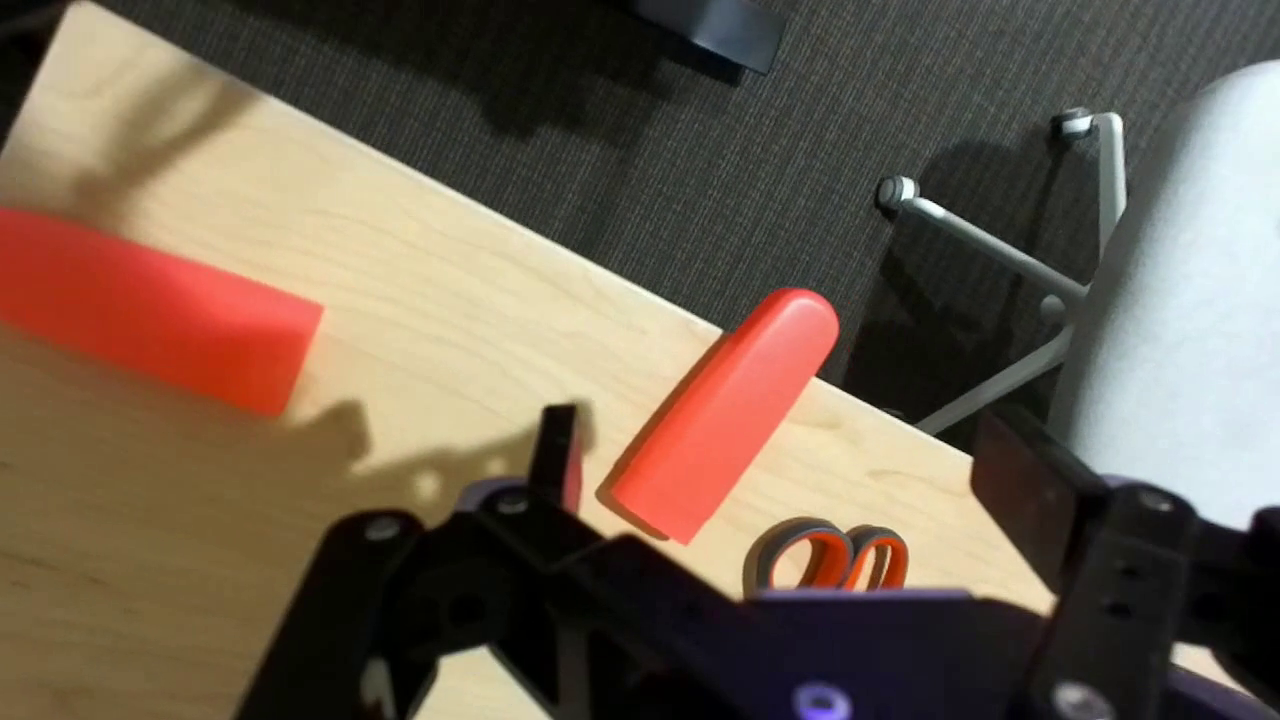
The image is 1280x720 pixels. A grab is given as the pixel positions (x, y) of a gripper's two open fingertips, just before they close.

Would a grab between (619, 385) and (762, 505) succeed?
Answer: Yes

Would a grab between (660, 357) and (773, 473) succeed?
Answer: Yes

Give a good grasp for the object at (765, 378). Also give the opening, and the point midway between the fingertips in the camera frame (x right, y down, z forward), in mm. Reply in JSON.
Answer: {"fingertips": [[674, 362], [776, 446]], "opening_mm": 61, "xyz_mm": [35, 19, 312]}

